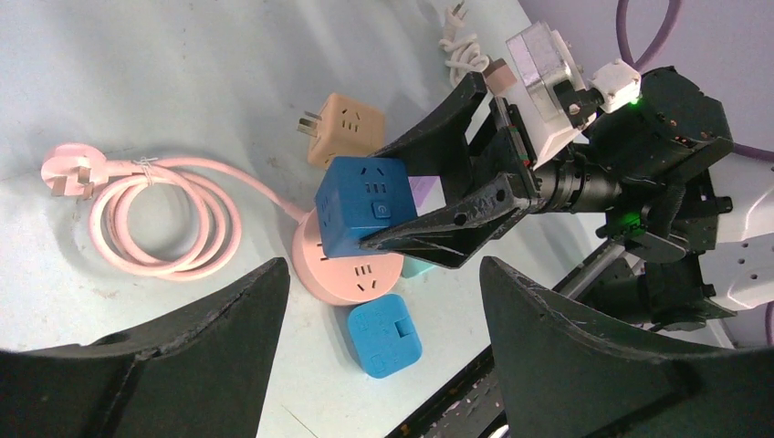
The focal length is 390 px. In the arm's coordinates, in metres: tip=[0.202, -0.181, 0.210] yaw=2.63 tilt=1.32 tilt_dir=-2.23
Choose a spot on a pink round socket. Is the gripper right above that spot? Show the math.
Pink round socket: pixel (342, 272)
Spot straight below the gripper: (259, 329)
Gap right in the picture ~ 0.059 m
Gap up in the picture ~ 0.049 m
Picture right, in the arm's axes = (cos(yaw), sin(yaw)) = (cos(2.63), sin(2.63)) = (-0.872, 0.490)
Picture up, in the arm's axes = (-sin(yaw), cos(yaw)) = (-0.490, -0.872)
Move = gap right * picture right + gap up * picture up = 0.059 * (-0.872, 0.490) + 0.049 * (-0.490, -0.872) = (-0.075, -0.014) m
Target = tip + move = (0.202, -0.181) + (-0.075, -0.014) = (0.127, -0.195) m
Length of the move = sqrt((-0.075)**2 + (-0.014)**2) = 0.076 m
Lined up (within 0.02 m)? 0.076 >= 0.02, so no
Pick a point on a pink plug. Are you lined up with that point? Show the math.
Pink plug: pixel (68, 173)
Spot straight below the gripper: (259, 329)
Gap right in the picture ~ -0.144 m
Gap up in the picture ~ 0.090 m
Picture right, in the arm's axes = (cos(yaw), sin(yaw)) = (cos(2.63), sin(2.63)) = (-0.872, 0.490)
Picture up, in the arm's axes = (-sin(yaw), cos(yaw)) = (-0.490, -0.872)
Move = gap right * picture right + gap up * picture up = -0.144 * (-0.872, 0.490) + 0.090 * (-0.490, -0.872) = (0.081, -0.149) m
Target = tip + move = (0.202, -0.181) + (0.081, -0.149) = (0.283, -0.330) m
Length of the move = sqrt(0.081**2 + (-0.149)**2) = 0.170 m
Lined up (within 0.02 m)? 0.170 >= 0.02, so no
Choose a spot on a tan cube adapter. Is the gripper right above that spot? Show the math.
Tan cube adapter: pixel (345, 123)
Spot straight below the gripper: (259, 329)
Gap right in the picture ~ 0.042 m
Gap up in the picture ~ 0.178 m
Picture right, in the arm's axes = (cos(yaw), sin(yaw)) = (cos(2.63), sin(2.63)) = (-0.872, 0.490)
Picture up, in the arm's axes = (-sin(yaw), cos(yaw)) = (-0.490, -0.872)
Move = gap right * picture right + gap up * picture up = 0.042 * (-0.872, 0.490) + 0.178 * (-0.490, -0.872) = (-0.124, -0.135) m
Target = tip + move = (0.202, -0.181) + (-0.124, -0.135) = (0.078, -0.316) m
Length of the move = sqrt((-0.124)**2 + (-0.135)**2) = 0.183 m
Lined up (within 0.02 m)? 0.183 >= 0.02, so no
